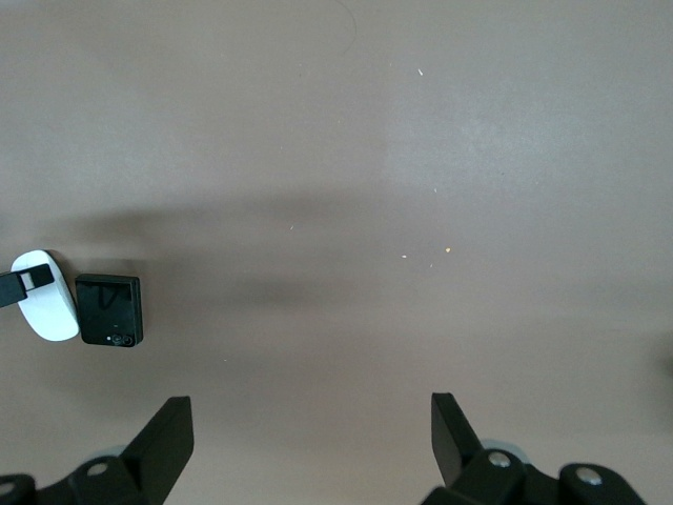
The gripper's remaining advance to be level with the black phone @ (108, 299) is 30.5 cm.
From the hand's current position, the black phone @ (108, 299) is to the left.
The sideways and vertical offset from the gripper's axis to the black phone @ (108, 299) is 25.2 cm left and 2.8 cm down.
